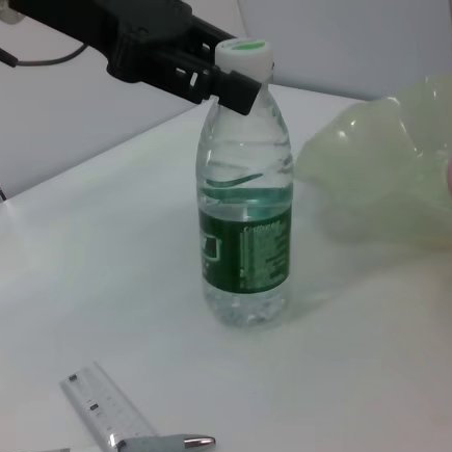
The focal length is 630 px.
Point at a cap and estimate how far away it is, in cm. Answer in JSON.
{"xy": [241, 53], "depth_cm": 33.6}
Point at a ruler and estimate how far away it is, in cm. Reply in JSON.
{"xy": [125, 426], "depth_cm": 38.4}
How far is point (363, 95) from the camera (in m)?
0.706
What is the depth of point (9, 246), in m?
0.693
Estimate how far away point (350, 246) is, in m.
0.472
